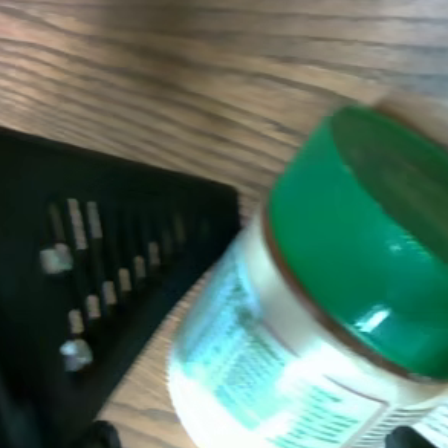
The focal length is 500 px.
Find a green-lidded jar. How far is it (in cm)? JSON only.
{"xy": [384, 285], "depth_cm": 9.2}
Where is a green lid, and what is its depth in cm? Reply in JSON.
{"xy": [410, 253], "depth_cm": 9.0}
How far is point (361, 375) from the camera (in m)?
0.10
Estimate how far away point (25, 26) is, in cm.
21.1
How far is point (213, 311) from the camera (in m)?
0.12
